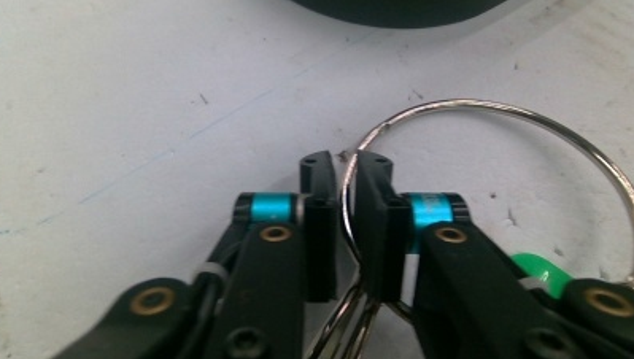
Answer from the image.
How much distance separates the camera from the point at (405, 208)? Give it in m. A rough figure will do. 0.07 metres
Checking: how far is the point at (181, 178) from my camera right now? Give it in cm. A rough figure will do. 12 centimetres
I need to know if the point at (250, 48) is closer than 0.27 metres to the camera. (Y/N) Y
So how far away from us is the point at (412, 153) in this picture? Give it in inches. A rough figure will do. 5 inches
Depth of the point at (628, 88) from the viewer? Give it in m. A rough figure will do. 0.14 metres
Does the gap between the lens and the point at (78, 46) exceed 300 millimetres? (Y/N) N
